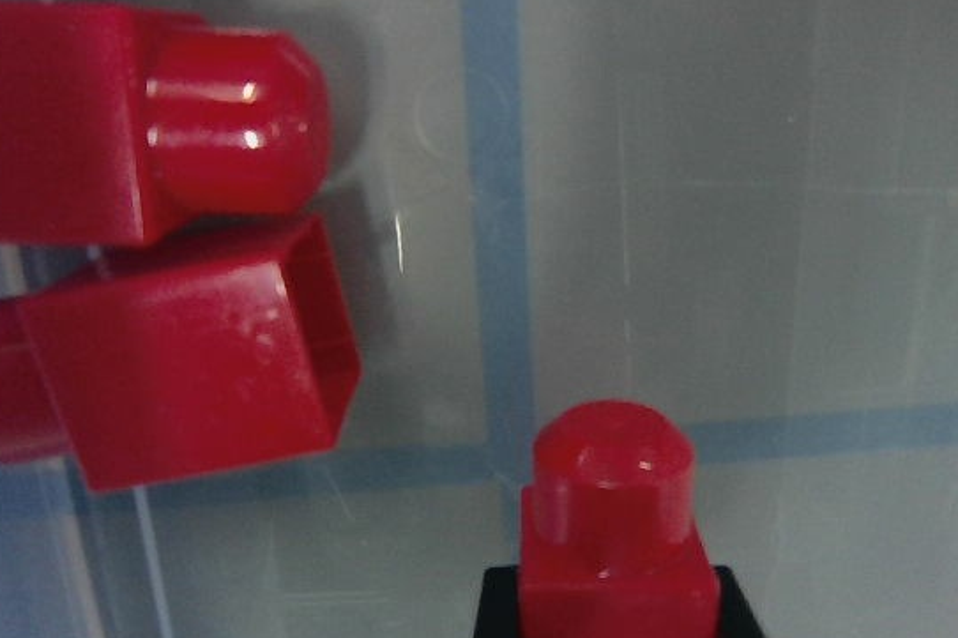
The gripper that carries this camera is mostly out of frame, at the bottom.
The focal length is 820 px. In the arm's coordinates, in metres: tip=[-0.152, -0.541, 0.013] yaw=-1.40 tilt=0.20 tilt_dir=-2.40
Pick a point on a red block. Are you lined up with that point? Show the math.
Red block: pixel (619, 589)
Going straight down, the gripper lands at: (607, 617)
Gap right in the picture ≈ -0.003 m
Gap up in the picture ≈ 0.025 m
Picture right, in the arm's axes = (cos(yaw), sin(yaw)) = (cos(-1.40), sin(-1.40)) = (0.170, -0.985)
Picture up, in the arm's axes = (-sin(yaw), cos(yaw)) = (0.985, 0.170)
Move = gap right × picture right + gap up × picture up = -0.003 × (0.170, -0.985) + 0.025 × (0.985, 0.170) = (0.024, 0.007) m
Target = tip + move = (-0.152, -0.541) + (0.024, 0.007) = (-0.128, -0.534) m
Distance to move = √(0.024² + 0.007²) = 0.025 m
Lined up (within 0.02 m)? 0.025 ≥ 0.02, so no
